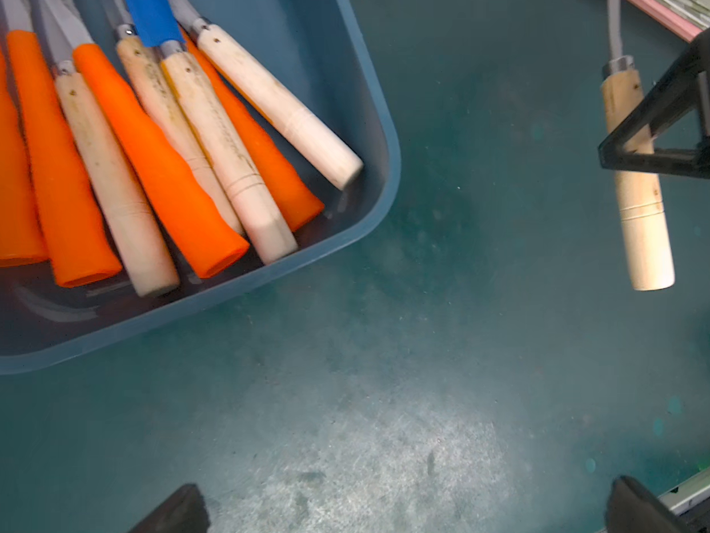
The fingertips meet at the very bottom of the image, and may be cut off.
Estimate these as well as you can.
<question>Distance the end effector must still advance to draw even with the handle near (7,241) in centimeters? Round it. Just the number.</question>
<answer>14</answer>
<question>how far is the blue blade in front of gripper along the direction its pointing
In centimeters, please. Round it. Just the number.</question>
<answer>22</answer>
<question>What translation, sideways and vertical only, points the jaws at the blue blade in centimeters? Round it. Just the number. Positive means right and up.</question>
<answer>(-15, +13)</answer>
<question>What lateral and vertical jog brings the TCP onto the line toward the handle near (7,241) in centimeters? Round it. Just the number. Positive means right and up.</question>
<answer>(-21, +2)</answer>
